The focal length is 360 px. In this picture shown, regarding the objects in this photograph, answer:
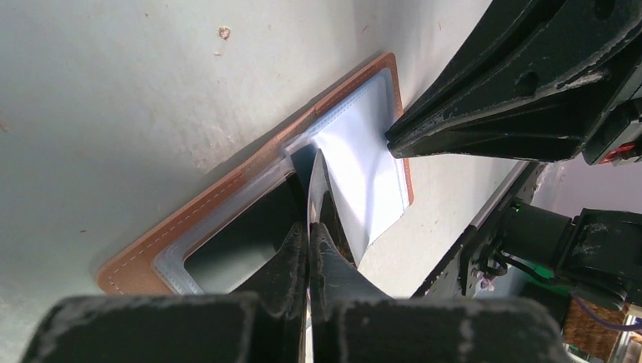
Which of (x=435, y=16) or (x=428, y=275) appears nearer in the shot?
(x=435, y=16)

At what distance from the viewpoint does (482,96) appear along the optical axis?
0.439 feet

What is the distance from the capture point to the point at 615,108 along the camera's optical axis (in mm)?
123

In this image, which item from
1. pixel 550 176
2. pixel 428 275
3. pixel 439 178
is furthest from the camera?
pixel 550 176

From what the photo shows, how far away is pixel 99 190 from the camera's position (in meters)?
0.10

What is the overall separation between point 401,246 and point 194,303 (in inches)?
9.51

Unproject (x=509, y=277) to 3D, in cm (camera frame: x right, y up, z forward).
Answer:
(31.0, -15.8, 58.9)

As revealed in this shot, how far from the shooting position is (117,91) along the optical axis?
0.10m

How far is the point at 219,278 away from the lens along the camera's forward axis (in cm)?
13.5

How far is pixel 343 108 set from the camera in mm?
160

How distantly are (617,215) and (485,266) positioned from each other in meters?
0.13

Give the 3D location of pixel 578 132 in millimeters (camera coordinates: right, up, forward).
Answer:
(101, 19, 142)

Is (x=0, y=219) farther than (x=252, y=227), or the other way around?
(x=252, y=227)

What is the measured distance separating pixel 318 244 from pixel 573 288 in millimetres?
366

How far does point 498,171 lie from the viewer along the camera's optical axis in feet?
1.24

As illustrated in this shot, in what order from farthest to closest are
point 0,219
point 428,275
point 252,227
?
point 428,275 → point 252,227 → point 0,219

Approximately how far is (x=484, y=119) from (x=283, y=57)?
3.46 inches

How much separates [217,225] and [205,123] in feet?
0.12

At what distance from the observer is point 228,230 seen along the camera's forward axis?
5.25 inches

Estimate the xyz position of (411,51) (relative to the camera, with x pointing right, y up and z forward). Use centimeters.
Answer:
(4.9, 7.0, 19.5)

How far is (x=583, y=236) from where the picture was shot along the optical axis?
14.31 inches

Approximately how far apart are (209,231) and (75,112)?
5.7 cm

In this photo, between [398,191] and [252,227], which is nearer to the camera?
[252,227]
